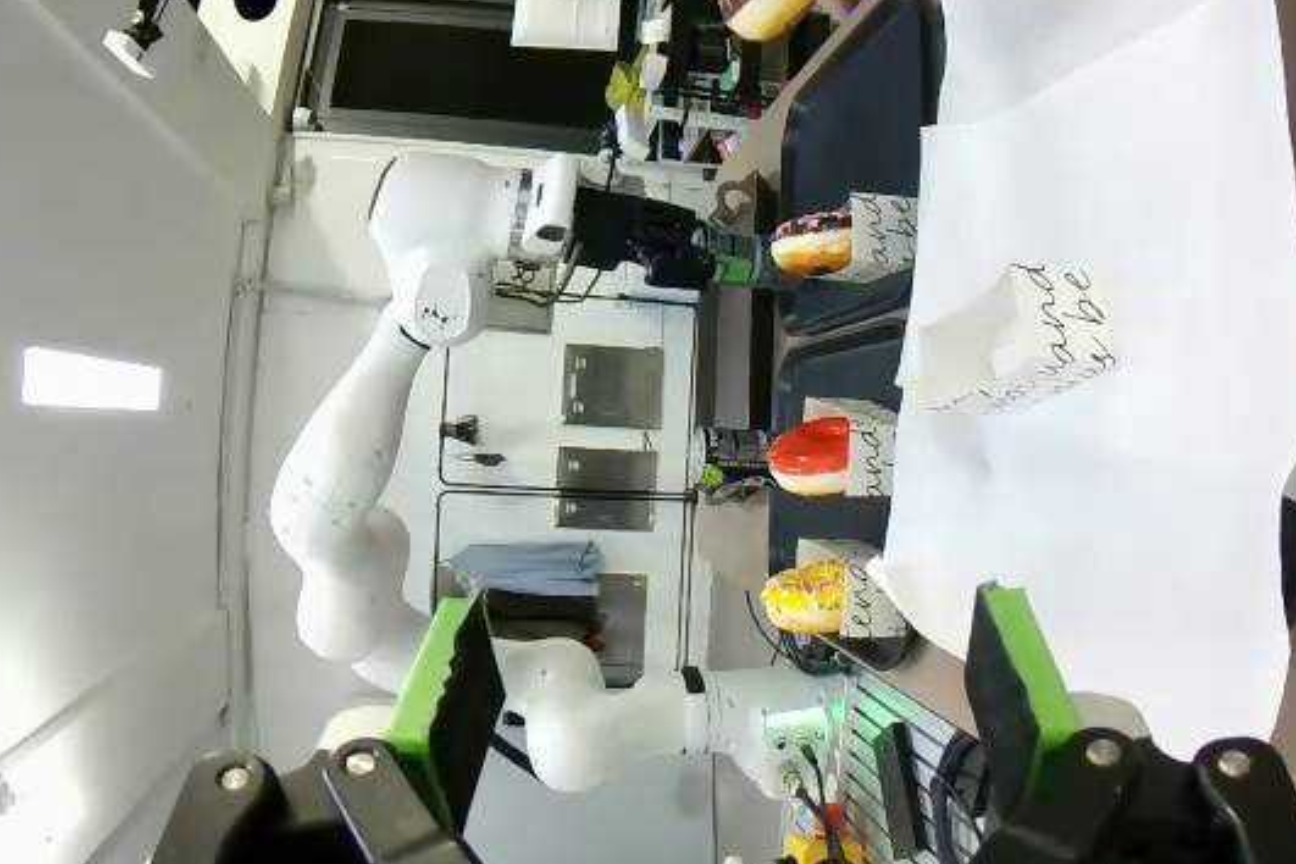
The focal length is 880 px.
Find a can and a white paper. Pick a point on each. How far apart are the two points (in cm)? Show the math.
Can: at (728, 457), depth ≈ 105.0 cm
White paper: at (1111, 135), depth ≈ 39.7 cm
Difference across the image ≈ 28.9 cm
Depth difference = 105.0 − 39.7 = 65.3 cm
Distance = √(difference across the image² + depth difference²) = √(28.9² + 65.3²) = 71.4 cm
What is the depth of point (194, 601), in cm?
375.4
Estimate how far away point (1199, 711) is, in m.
0.307
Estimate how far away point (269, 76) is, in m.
4.196
